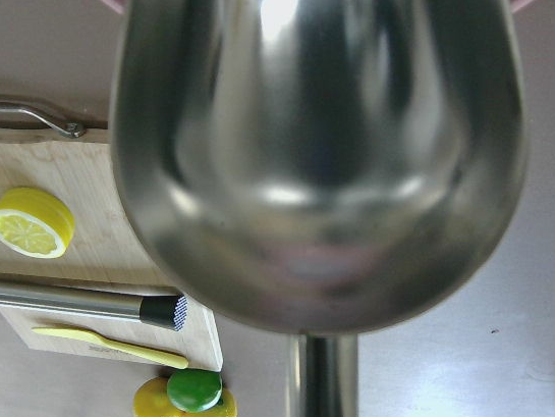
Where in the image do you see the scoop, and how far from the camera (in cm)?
(319, 140), 9.1 cm

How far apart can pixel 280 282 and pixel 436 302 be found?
0.044 m

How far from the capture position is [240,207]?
0.295 ft

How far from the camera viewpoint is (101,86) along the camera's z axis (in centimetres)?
30.0

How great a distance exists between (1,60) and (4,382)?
23.79 inches

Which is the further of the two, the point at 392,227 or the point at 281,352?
the point at 281,352

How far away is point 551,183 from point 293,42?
0.900 feet

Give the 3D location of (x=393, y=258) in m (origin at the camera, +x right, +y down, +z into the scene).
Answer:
(0.023, 0.010, 0.092)

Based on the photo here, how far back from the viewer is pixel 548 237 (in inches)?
13.44

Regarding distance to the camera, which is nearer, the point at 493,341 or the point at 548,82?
the point at 548,82

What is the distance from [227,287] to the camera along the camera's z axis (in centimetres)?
9.2

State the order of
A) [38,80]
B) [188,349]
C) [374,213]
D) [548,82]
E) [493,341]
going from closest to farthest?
[374,213], [548,82], [38,80], [493,341], [188,349]

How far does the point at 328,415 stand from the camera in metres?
0.080

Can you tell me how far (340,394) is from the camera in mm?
82

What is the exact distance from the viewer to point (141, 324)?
484 mm

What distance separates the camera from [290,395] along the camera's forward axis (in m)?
0.084

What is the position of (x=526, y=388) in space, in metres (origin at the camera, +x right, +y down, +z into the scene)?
(0.268, 0.194, 0.506)

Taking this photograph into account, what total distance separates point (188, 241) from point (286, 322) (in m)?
0.025
